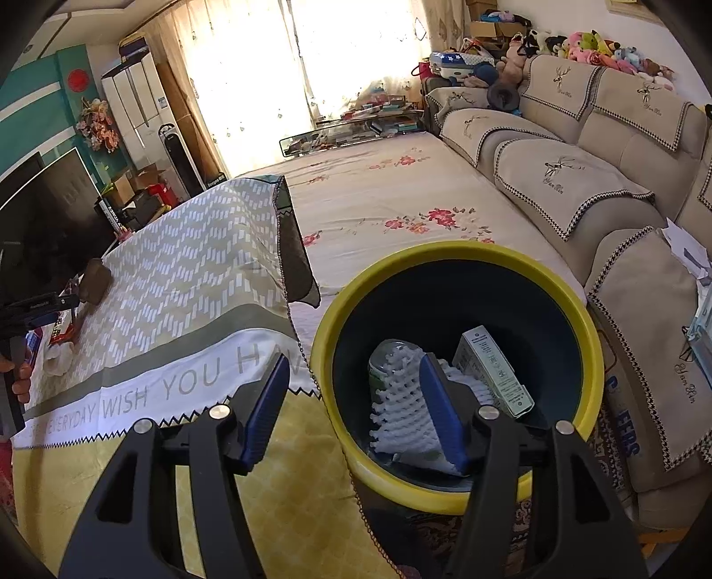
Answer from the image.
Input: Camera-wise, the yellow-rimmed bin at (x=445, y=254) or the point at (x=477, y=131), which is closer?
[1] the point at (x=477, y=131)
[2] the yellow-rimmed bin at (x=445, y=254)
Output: 2
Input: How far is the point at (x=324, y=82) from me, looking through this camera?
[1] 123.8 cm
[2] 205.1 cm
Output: 2
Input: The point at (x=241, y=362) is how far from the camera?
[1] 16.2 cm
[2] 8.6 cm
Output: 1
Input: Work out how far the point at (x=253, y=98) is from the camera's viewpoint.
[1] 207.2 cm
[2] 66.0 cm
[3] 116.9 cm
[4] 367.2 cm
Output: 1
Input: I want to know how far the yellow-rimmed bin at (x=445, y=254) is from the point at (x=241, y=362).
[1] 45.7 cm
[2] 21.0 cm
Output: 2
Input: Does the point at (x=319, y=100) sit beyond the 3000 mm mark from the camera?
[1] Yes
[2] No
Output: 2
